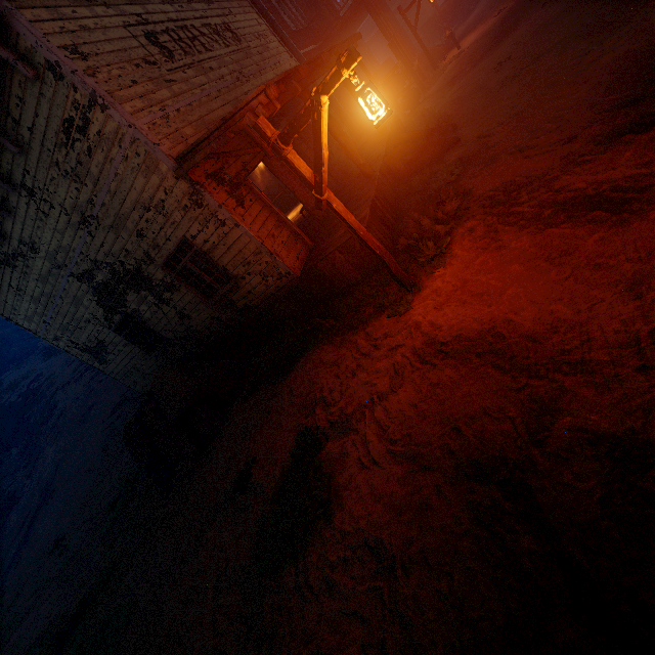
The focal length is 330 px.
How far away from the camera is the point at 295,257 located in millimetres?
7637

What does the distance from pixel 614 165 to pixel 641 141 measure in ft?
1.17

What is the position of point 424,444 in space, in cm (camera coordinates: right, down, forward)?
(104, 126, 351)

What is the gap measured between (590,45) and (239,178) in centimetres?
754

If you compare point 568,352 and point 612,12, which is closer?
point 568,352

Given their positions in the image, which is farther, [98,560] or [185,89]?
[98,560]

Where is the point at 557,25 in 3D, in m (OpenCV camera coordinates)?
(5.98, -7.87, 8.52)

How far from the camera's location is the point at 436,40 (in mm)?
25438

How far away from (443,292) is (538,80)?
20.0 ft

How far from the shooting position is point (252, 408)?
729 cm

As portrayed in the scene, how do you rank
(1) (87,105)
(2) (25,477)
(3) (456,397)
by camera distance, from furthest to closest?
(2) (25,477) → (1) (87,105) → (3) (456,397)

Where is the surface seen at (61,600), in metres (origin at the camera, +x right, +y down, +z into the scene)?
(-6.82, 7.00, 8.41)

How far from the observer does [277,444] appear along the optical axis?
5570 millimetres

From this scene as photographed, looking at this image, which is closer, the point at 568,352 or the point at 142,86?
the point at 568,352

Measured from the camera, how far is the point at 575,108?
5.44m

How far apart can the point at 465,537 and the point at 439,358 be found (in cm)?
198

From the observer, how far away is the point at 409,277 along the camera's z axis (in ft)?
18.9

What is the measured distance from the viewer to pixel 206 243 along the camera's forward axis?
733cm

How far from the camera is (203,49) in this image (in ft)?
27.7

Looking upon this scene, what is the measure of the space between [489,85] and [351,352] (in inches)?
366

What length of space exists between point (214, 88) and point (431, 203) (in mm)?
6028

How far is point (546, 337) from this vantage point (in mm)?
3246

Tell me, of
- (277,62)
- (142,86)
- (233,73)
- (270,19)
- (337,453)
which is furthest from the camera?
(270,19)
